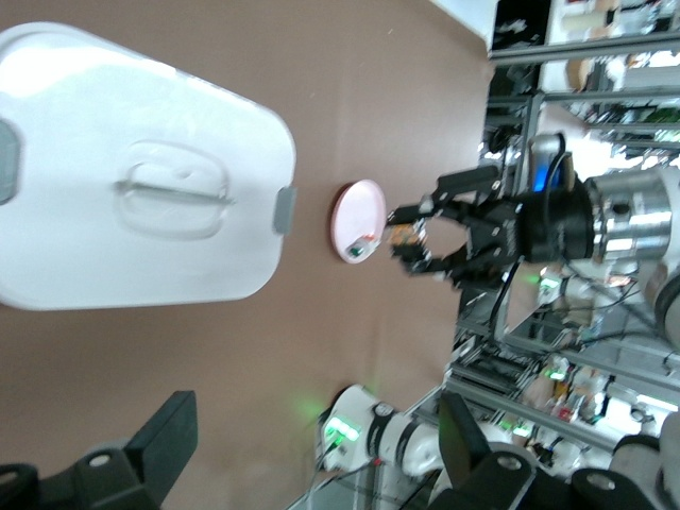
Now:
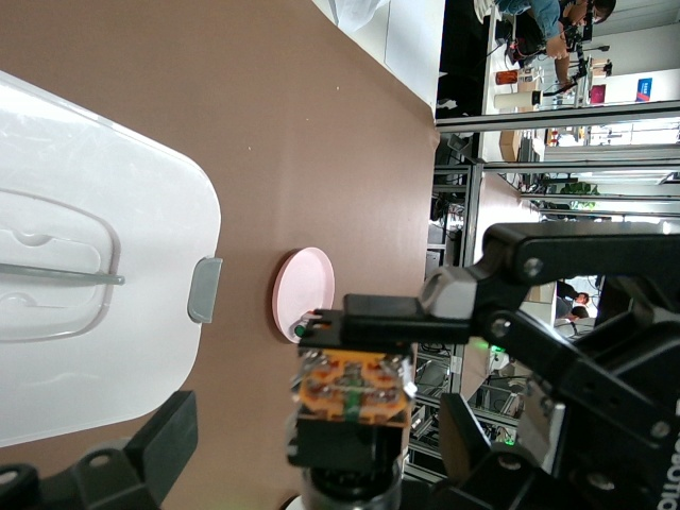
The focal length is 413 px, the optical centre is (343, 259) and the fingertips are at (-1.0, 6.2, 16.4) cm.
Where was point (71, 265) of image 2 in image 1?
[202, 191]
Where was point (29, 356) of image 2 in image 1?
[181, 250]
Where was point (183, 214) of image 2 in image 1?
[269, 154]
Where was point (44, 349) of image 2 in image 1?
[188, 246]
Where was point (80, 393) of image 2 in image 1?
[207, 277]
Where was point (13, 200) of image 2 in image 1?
[169, 149]
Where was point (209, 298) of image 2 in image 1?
[287, 217]
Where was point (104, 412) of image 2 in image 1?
[220, 292]
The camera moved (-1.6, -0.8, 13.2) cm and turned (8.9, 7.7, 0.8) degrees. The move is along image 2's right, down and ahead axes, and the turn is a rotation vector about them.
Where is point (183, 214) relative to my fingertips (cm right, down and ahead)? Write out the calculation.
Same point in image 1: (269, 154)
Lens distortion: small
With the camera's turn undone = (269, 154) rotated by (-8.9, -7.7, -0.8) degrees = (212, 219)
Shift in x = 212 − 183 = 29 px
Pixels from centre = 212 − 343 = -131 px
Depth = (focal length × move right − pixels from centre × move ahead) ÷ shift = (413 × (-1.6) − (-131) × 13.2) ÷ 29 = (-660.8 − (-1729.2)) ÷ 29 = 1068.4 ÷ 29 = 36.8 cm
Right of the camera = (x − centre x) × depth ÷ focal length = (183 − 343) × 36.8 ÷ 413 = -14.3 cm
Down from the camera = (y − centre y) × depth ÷ focal length = (214 − 259) × 36.8 ÷ 413 = -4.0 cm
From the fingertips = (right, down, depth) − fingertips = (-14.3, -4.0, 36.8) − (-1.0, 6.2, 16.4) = (-13.3, -10.2, 20.4) cm
Between the fingers? no
